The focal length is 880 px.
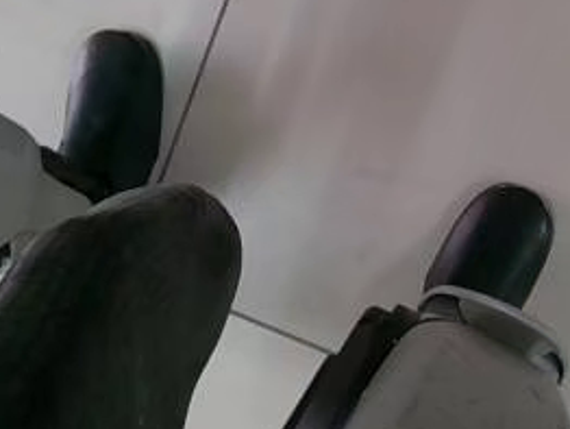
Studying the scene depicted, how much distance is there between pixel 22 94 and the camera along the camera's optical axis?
27.21 inches

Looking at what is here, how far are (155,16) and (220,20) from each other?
5.0 cm

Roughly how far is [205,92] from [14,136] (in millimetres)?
210

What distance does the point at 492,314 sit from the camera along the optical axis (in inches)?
16.88

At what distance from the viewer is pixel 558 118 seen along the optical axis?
1.948 feet

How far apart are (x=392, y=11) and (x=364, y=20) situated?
21 millimetres

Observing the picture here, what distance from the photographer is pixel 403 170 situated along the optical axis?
62.7 cm

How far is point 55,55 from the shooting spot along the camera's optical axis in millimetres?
682

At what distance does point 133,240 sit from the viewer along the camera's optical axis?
83 millimetres

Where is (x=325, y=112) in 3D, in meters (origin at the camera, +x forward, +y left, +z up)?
(0.635, -0.030, 0.075)

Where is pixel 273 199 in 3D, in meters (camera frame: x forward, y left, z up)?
(0.653, 0.007, 0.013)

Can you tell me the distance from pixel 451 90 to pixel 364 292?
159 mm

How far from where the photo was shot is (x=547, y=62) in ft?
1.936

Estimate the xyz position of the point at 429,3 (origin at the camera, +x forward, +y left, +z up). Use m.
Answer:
(0.606, -0.102, 0.150)

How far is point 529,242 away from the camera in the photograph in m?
0.595

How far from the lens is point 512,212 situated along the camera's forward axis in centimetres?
59.5

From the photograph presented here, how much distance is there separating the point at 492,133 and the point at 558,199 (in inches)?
2.56
